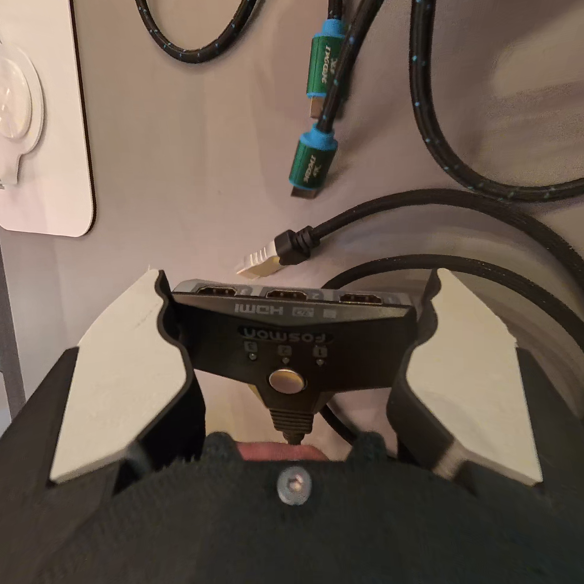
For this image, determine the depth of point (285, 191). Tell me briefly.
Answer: Estimated at 17.7 centimeters.
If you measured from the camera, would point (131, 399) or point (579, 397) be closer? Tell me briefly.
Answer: It looks like point (131, 399) is nearer.
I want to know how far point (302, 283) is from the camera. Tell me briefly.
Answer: It's about 18.5 centimeters away.
